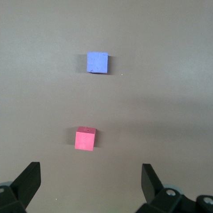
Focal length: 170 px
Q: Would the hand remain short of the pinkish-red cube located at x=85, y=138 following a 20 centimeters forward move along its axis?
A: Yep.
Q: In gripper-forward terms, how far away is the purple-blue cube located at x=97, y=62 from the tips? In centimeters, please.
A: 36.1 centimeters.
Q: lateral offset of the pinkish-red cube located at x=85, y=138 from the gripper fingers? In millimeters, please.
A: Left: 43 millimeters.
